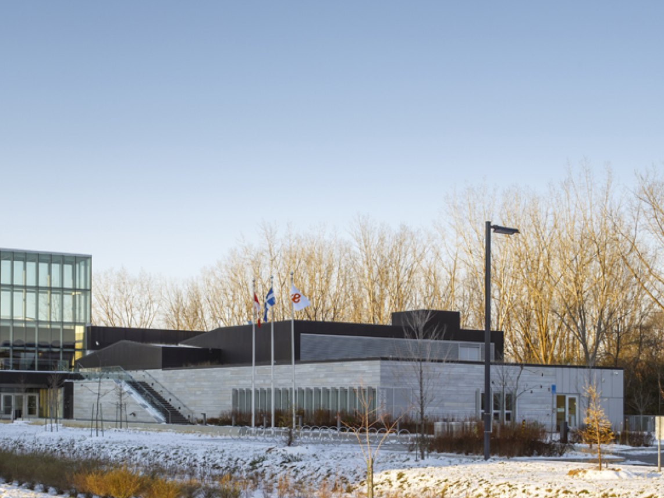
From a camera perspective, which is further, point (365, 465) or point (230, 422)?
point (230, 422)

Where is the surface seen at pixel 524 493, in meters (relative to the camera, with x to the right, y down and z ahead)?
(3.91, 5.02, 21.16)

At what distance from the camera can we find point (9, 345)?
73.3m

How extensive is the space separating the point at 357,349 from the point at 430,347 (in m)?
6.81

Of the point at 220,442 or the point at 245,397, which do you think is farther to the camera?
the point at 245,397

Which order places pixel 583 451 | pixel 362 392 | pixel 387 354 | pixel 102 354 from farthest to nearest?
1. pixel 102 354
2. pixel 387 354
3. pixel 362 392
4. pixel 583 451

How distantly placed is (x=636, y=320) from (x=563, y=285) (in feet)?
20.4

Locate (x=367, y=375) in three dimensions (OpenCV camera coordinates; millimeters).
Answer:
(1525, 5548, 44746)

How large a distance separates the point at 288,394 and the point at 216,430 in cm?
737

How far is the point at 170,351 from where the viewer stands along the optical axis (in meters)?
60.6

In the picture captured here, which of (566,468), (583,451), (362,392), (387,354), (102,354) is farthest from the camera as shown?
(102,354)

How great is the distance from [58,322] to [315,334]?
27813 millimetres

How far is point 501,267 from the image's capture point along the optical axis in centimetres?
6892

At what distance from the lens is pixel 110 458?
3348 cm

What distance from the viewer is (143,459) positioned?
1317 inches

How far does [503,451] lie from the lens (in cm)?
3053

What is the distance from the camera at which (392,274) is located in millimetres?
78875

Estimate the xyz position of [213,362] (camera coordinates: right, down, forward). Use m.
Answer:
(-7.35, 7.01, 62.51)

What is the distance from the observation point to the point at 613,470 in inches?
890

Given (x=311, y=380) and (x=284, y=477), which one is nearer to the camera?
(x=284, y=477)

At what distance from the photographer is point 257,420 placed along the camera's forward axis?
47433 mm

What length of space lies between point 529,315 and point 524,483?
46973 millimetres

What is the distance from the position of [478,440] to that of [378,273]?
156 ft
